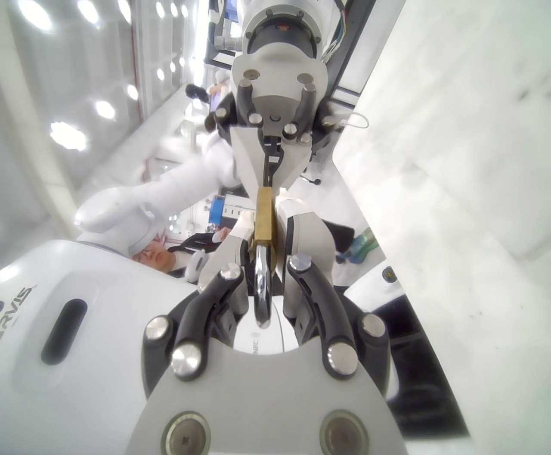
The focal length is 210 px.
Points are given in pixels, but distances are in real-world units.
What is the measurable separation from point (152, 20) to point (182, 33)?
68.8 cm

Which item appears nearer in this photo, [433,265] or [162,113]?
[433,265]

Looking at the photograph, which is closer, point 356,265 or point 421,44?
point 421,44

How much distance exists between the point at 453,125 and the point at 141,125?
236.27 inches

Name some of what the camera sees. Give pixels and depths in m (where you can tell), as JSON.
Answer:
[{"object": "steel shackle", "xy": [262, 285], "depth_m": 0.085}, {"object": "thin dark key", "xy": [271, 161]}]

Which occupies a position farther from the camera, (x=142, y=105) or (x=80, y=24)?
(x=142, y=105)

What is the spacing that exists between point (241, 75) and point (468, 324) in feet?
1.012

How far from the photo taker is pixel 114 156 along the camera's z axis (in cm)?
422.6

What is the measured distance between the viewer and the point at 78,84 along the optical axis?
10.349ft

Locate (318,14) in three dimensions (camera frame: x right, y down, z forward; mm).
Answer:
(40, -175, 168)

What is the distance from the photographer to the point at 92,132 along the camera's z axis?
3725 mm

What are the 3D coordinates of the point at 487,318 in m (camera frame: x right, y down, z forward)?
(0.203, 0.095, 0.179)

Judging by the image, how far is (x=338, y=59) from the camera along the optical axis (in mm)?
982

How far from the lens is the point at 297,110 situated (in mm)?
137

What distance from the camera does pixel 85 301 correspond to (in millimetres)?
232

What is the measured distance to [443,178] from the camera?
0.245 metres

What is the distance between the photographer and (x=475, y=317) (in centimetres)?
18.8

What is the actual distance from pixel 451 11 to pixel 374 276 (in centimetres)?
63.6
